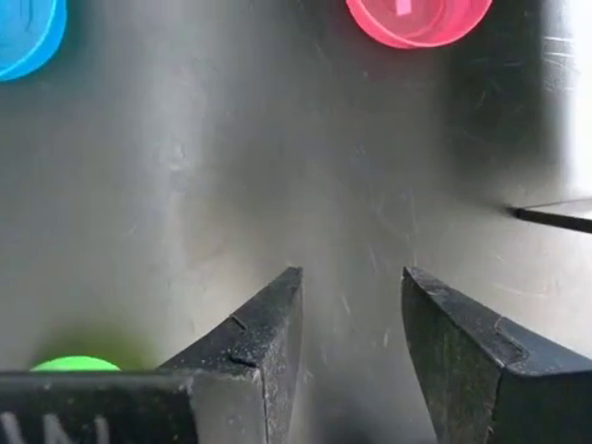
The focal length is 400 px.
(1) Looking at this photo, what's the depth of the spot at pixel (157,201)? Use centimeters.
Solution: 31.6 cm.
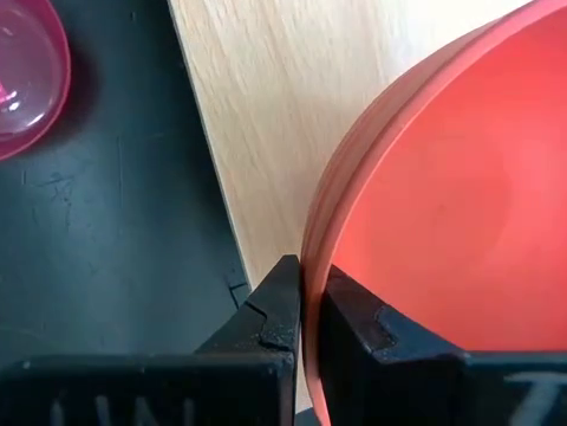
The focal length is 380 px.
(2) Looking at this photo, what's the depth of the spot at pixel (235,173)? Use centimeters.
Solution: 15.3 cm.
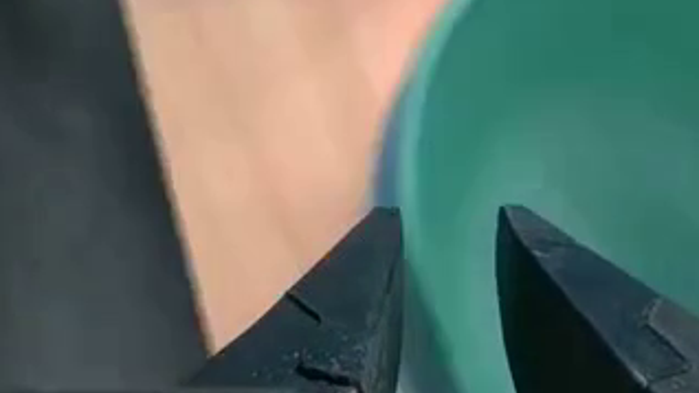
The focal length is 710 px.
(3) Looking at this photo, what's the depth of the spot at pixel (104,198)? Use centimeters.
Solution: 29.2 cm.
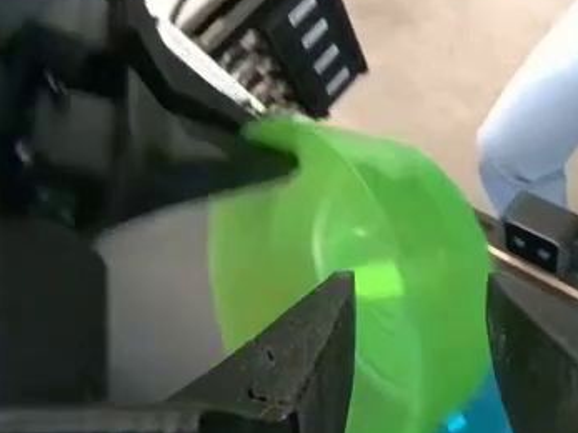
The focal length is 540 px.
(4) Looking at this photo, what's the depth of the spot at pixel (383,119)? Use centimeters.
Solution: 142.5 cm.
